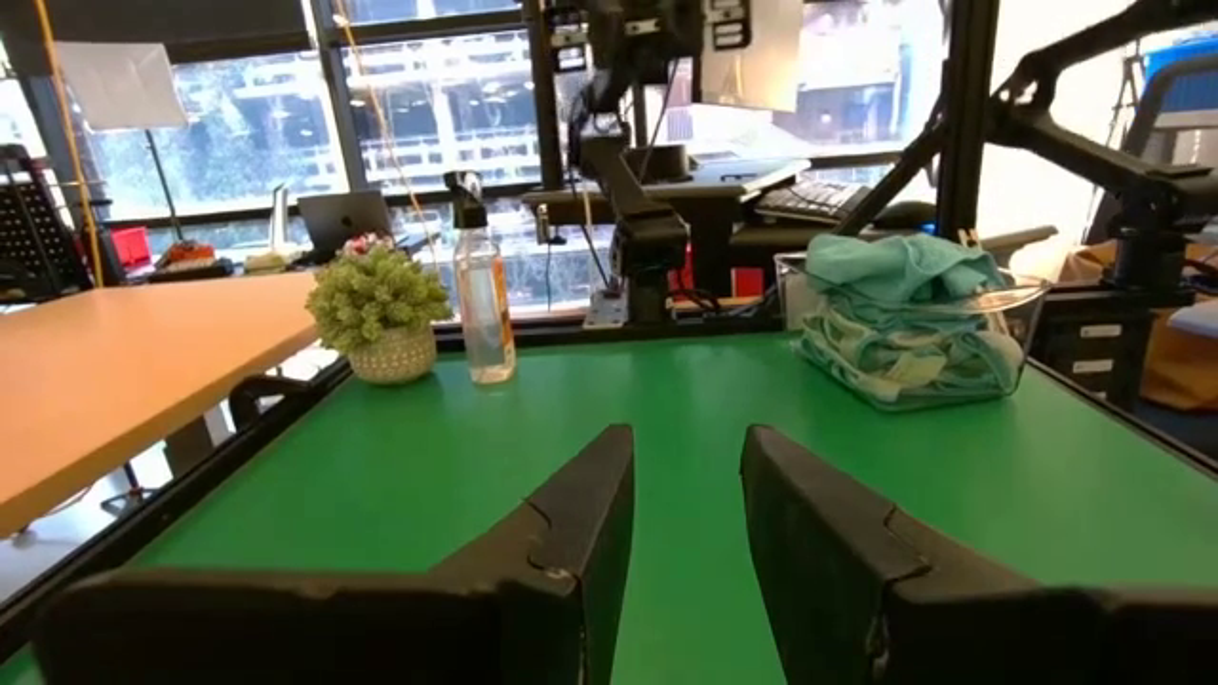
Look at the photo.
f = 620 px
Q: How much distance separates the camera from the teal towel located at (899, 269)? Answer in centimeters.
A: about 49.6cm
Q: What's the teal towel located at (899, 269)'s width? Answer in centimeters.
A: about 5.3cm
